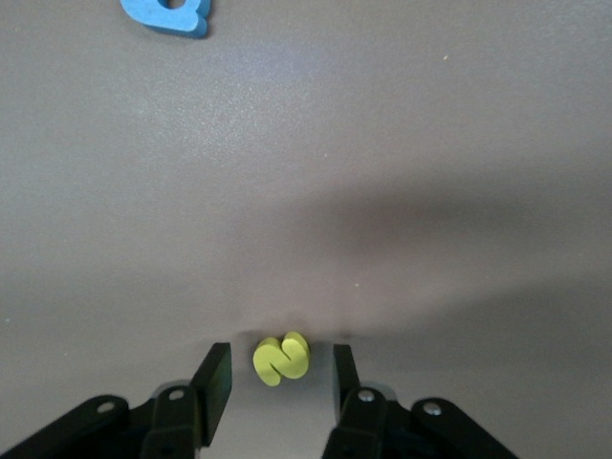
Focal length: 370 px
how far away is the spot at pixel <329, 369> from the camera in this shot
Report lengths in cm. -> 17.0 centimeters.
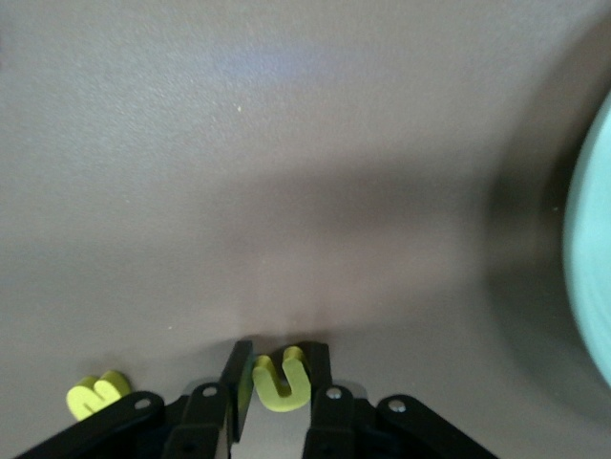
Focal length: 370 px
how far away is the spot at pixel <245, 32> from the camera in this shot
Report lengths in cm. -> 13.3 centimeters.
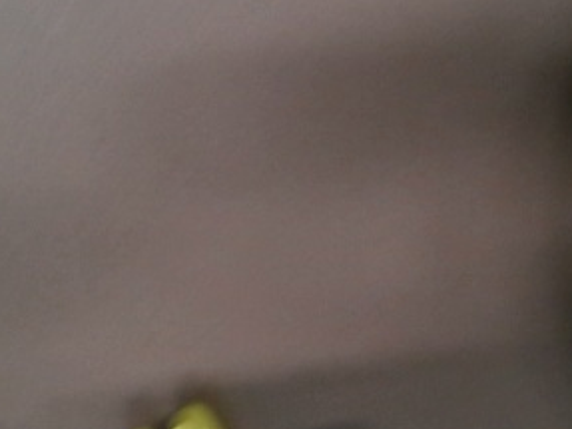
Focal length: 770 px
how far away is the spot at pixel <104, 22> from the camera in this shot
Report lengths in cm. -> 15.8 centimeters.
